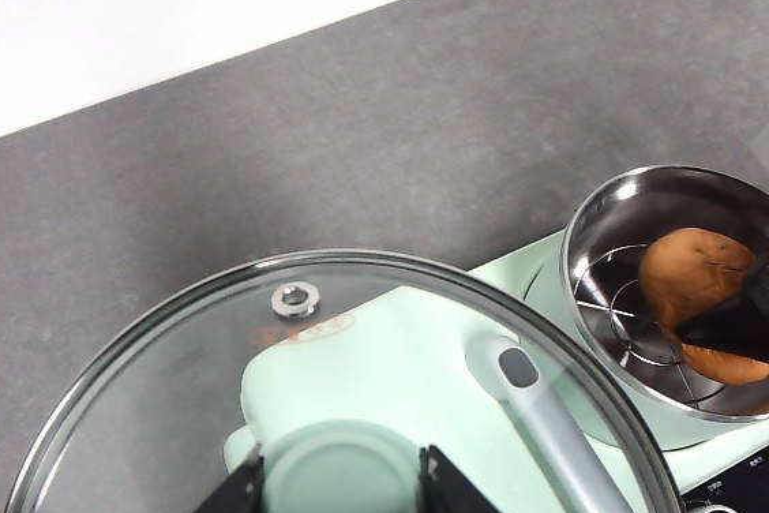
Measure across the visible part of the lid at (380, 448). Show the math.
Real size ≈ 15.0 cm
Edges: (30, 452), (654, 445)
Size in the image = √((654 − 30)² + (452 − 445)²) = 624 px
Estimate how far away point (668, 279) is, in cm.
36.0
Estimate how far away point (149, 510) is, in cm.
38.7
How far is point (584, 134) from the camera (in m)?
0.563
